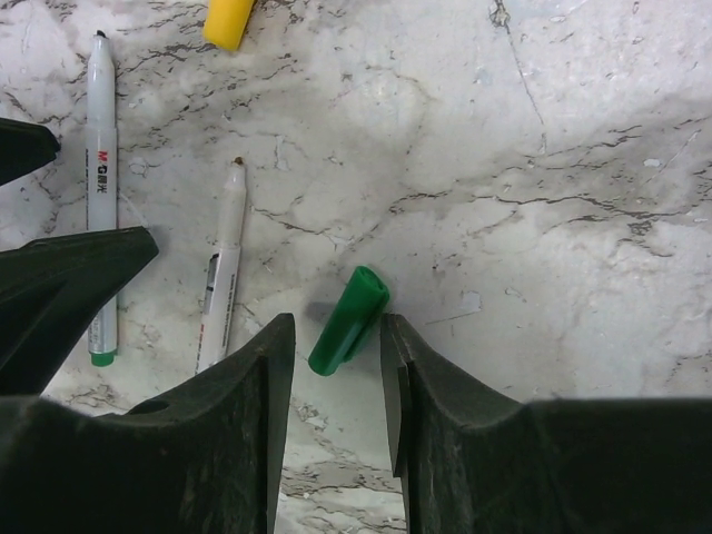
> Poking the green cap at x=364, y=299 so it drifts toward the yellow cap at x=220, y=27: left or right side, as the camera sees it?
right
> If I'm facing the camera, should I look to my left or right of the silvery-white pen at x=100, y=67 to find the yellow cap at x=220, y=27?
left
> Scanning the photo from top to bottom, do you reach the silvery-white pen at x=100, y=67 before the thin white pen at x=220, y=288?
yes
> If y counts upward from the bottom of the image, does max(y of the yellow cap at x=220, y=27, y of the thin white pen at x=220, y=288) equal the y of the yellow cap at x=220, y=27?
yes
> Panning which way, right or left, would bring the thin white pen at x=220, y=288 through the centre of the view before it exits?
left
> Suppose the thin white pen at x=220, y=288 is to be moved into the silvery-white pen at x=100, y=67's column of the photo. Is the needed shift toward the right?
no
